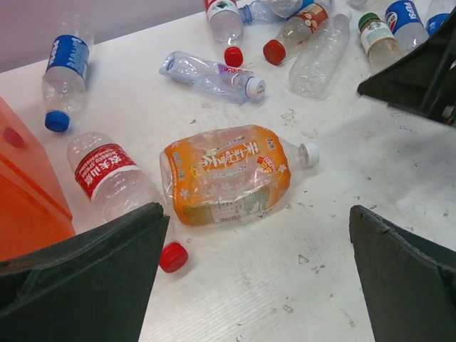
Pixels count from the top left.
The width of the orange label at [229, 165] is 5 inches.
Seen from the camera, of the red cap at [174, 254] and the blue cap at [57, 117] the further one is the blue cap.
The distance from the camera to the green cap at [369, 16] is 23 inches.
